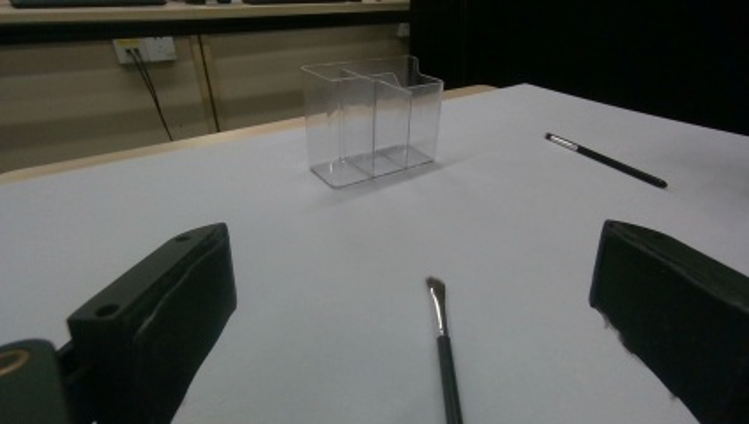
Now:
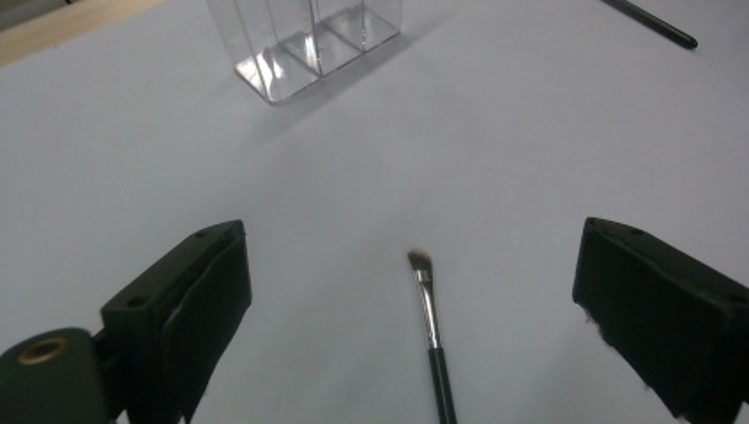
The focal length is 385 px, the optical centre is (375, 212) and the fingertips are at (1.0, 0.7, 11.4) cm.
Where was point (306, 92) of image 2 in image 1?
[360, 185]
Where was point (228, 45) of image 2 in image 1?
[311, 152]
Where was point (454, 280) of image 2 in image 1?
[464, 298]
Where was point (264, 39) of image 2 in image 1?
[336, 155]
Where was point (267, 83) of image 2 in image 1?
[333, 173]
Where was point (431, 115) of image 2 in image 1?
[454, 204]
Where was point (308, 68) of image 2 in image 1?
[364, 171]
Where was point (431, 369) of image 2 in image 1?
[438, 353]
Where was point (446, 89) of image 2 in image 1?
[466, 192]
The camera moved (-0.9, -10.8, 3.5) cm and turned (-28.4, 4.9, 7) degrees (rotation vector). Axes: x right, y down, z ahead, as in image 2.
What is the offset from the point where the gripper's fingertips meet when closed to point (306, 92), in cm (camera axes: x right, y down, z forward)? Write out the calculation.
In image 1: (360, 185)
Lens distortion: small
Corrected for the turn = (360, 185) rotated by (28.4, -4.9, -7) degrees = (303, -28)
Disparity in y = -28 - 92 = -120 px
Pixels from centre = -28 - 212 = -240 px
Depth = (focal length * move down - pixels from centre * move ahead) / disparity = (385 * (-10.8) - (-240) * 3.5) / (-120) = (-4158 - (-840)) / (-120) = -3318 / (-120) = 27.6 cm
Right of the camera = (x - centre x) * depth / focal length = (306 - 375) * 27.6 / 385 = -4.9 cm
Down from the camera = (y - centre y) * depth / focal length = (92 - 212) * 27.6 / 385 = -8.6 cm
From the fingertips = (right, down, depth) - fingertips = (-4.9, -8.6, 27.6) - (1.0, 0.7, 11.4) = (-5.9, -9.3, 16.2) cm
Between the fingers? no
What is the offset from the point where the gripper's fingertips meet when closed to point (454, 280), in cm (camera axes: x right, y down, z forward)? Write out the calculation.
In image 1: (464, 298)
Lens distortion: small
Corrected for the turn = (464, 298) rotated by (28.4, -4.9, -7) degrees = (429, 94)
Disparity in y = 94 - 280 = -186 px
Pixels from centre = 94 - 212 = -118 px
Depth = (focal length * move down - pixels from centre * move ahead) / disparity = (385 * (-10.8) - (-118) * 3.5) / (-186) = (-4158 - (-413)) / (-186) = -3745 / (-186) = 20.1 cm
Right of the camera = (x - centre x) * depth / focal length = (454 - 375) * 20.1 / 385 = 4.1 cm
Down from the camera = (y - centre y) * depth / focal length = (280 - 212) * 20.1 / 385 = 3.6 cm
From the fingertips = (right, down, depth) - fingertips = (4.1, 3.6, 20.1) - (1.0, 0.7, 11.4) = (3.1, 2.9, 8.7) cm
Between the fingers? no
